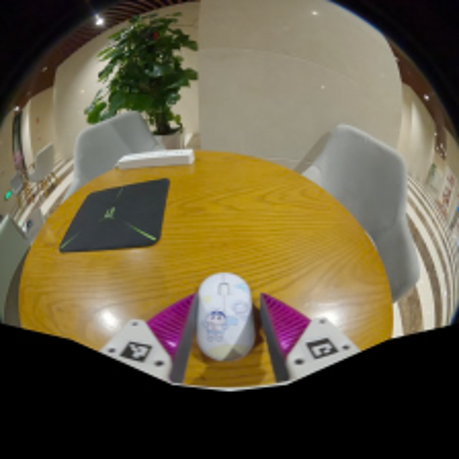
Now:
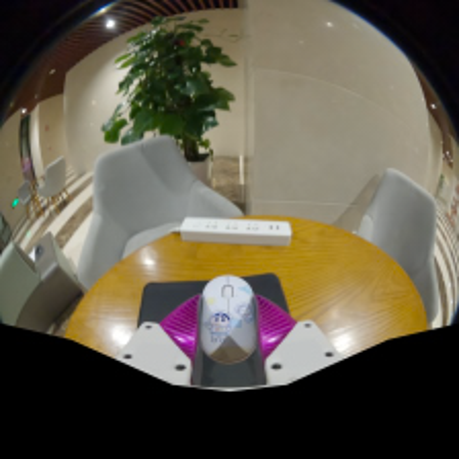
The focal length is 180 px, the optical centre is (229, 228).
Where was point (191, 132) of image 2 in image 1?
[157, 107]
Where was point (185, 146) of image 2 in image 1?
[157, 122]
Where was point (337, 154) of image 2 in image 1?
[279, 112]
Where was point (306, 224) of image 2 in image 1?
[217, 154]
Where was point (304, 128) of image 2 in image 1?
[243, 91]
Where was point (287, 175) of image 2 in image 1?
[231, 132]
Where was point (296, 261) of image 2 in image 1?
[192, 173]
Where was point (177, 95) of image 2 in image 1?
[147, 78]
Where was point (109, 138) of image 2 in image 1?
[91, 120]
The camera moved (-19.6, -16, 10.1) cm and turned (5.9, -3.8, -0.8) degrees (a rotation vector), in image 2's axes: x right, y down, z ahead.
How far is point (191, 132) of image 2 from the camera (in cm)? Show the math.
Same point in image 1: (157, 107)
Lens distortion: too large to triangulate
Depth by eye ≈ 99.5 cm
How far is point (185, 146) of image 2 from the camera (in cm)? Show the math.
Same point in image 1: (157, 122)
Lens distortion: too large to triangulate
Depth by eye ≈ 144.6 cm
